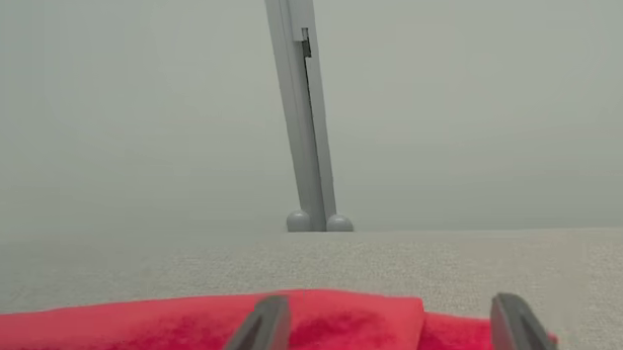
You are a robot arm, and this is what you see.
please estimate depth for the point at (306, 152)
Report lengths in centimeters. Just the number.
76.6
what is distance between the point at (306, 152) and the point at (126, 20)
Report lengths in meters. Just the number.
0.290
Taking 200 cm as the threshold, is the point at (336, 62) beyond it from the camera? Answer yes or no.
no
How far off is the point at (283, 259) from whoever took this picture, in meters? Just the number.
0.415
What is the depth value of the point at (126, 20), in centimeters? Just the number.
74.5
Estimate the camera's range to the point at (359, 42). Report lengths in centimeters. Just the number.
67.4
